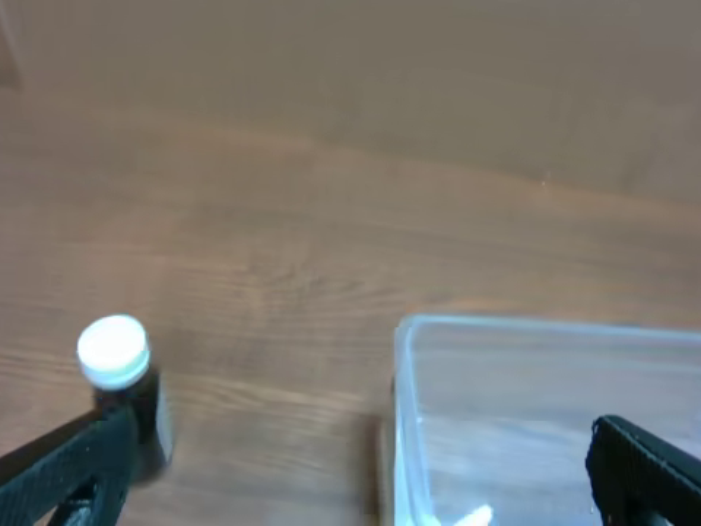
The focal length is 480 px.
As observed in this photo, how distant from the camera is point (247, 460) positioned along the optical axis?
306 mm

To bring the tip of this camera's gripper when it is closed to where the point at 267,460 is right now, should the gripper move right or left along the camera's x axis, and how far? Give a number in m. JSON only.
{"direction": "left", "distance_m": 0.055}

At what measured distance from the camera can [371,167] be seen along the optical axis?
1.943ft

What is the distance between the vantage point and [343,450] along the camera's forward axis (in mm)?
319

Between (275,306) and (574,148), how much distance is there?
1.444 feet

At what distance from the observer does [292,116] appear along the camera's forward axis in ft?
1.971

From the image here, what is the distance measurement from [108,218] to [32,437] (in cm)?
22.1

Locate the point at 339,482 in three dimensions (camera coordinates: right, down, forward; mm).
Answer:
(-7, 141, 303)

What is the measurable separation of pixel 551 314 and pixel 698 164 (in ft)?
1.145

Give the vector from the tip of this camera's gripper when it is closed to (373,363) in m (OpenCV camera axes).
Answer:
(0.017, 0.045, 0.280)

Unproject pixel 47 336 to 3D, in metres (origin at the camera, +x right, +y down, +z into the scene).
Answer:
(-0.222, 0.054, 0.351)

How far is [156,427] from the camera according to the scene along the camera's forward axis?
0.264 m

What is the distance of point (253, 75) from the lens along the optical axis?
0.569m

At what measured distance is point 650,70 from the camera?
52.5 cm

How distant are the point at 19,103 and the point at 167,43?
8.03 inches

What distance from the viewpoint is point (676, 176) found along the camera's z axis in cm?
61.1

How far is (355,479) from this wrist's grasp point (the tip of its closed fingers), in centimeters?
23.6

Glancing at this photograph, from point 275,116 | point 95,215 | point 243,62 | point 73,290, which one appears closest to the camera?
point 73,290

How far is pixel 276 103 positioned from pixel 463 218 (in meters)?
0.270

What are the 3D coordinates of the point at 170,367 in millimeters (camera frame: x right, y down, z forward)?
(-131, 76, 348)

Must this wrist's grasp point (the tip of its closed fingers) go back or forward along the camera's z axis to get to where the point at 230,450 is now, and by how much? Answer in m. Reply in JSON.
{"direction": "forward", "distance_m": 0.214}

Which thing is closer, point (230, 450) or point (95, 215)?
point (230, 450)

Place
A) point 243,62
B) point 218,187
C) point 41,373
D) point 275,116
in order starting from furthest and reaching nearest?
point 275,116
point 243,62
point 218,187
point 41,373

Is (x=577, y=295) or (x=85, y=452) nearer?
(x=85, y=452)

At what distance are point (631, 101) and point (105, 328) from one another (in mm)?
596

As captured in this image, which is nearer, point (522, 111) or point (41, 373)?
point (41, 373)

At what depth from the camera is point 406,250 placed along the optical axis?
483mm
